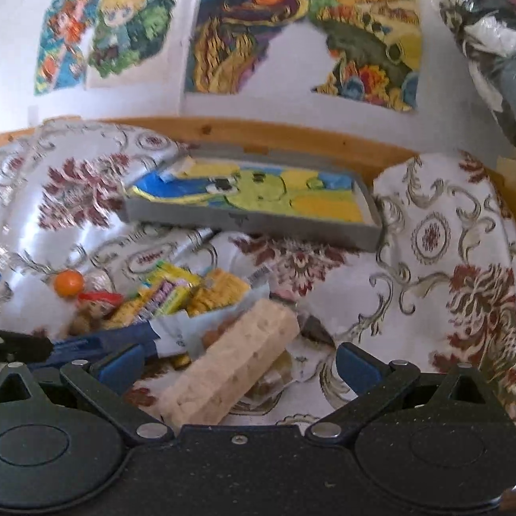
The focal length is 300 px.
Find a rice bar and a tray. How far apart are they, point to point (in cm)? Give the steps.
Rice bar: pixel (233, 365), depth ≈ 19.9 cm
Tray: pixel (249, 222), depth ≈ 36.9 cm
Difference in the image plane ≈ 12.8 cm
Depth difference = 36.9 - 19.9 = 17.0 cm
Distance = sqrt(difference in the image plane^2 + depth difference^2) = sqrt(12.8^2 + 17.0^2) = 21.3 cm
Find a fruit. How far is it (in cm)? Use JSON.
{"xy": [68, 282], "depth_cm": 30.0}
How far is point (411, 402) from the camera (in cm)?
7.3
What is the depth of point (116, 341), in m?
0.24
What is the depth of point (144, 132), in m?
0.52
